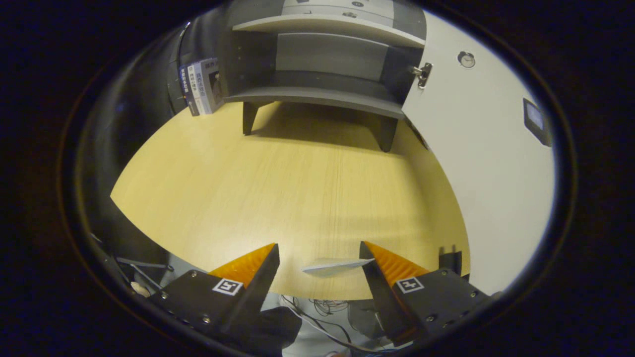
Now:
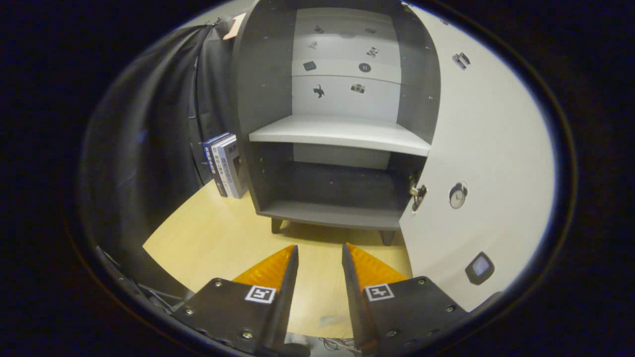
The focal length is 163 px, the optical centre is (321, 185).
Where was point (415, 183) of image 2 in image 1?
[417, 66]
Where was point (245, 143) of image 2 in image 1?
[226, 34]
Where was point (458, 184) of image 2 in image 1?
[462, 52]
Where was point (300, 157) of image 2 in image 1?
[283, 66]
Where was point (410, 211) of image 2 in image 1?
[415, 90]
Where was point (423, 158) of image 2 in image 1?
[420, 51]
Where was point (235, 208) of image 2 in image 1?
[207, 122]
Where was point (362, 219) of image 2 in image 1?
[357, 100]
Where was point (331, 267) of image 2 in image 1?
[317, 167]
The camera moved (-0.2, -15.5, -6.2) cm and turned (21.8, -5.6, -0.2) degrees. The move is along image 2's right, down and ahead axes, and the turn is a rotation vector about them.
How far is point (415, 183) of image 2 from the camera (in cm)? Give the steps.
In image 1: (417, 66)
Lens distortion: too large to triangulate
Depth: about 28.4 cm
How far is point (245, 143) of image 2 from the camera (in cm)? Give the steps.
In image 1: (226, 34)
Lens distortion: too large to triangulate
Depth: about 26.7 cm
